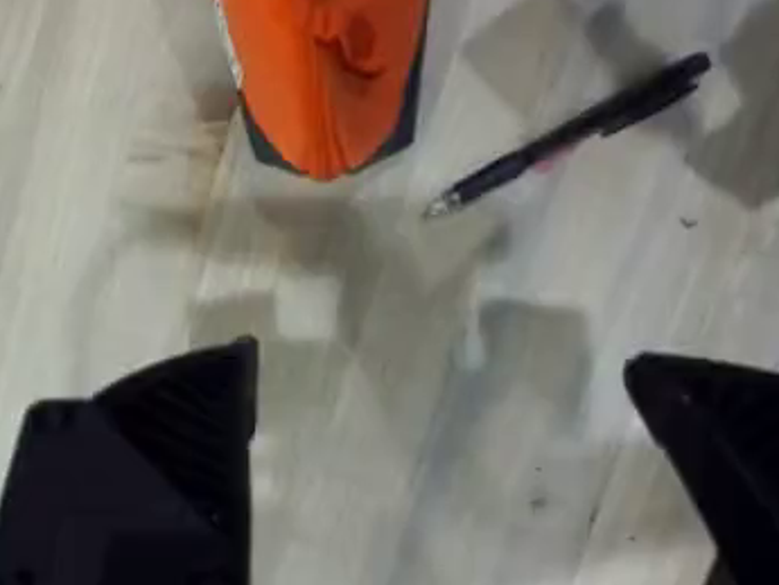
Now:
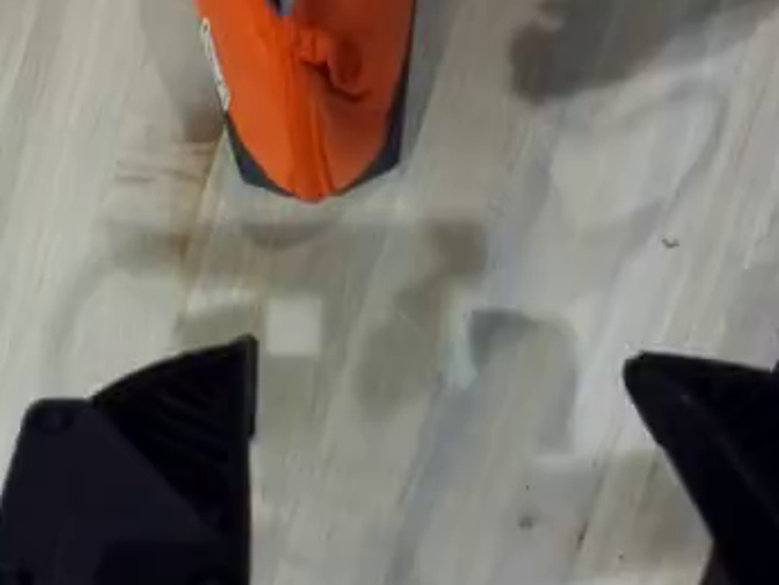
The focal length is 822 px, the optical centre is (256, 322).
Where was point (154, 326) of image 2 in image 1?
[166, 307]
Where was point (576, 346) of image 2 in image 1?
[591, 327]
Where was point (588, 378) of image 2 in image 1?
[602, 360]
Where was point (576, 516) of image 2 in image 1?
[589, 498]
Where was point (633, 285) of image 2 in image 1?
[649, 267]
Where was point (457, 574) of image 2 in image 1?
[467, 555]
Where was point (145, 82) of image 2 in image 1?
[158, 61]
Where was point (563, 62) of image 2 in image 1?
[581, 39]
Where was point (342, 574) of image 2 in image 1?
[352, 553]
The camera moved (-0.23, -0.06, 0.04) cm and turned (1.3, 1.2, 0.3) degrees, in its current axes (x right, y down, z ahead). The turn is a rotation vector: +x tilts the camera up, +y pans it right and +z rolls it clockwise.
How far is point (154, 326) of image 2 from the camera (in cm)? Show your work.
Match in image 1: (166, 307)
Lens distortion: small
Without the rotation = (166, 307) rotated by (-1.3, -1.2, -0.3) degrees = (149, 326)
Parallax in x = 149 - 154 = -5 px, too small to triangulate
Depth by eye ≈ 41.0 cm
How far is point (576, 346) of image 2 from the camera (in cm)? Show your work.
Match in image 1: (591, 327)
Lens distortion: small
Without the rotation = (591, 327) rotated by (-1.3, -1.2, -0.3) degrees = (571, 344)
Parallax in x = 571 - 576 = -5 px, too small to triangulate
Depth by eye ≈ 39.9 cm
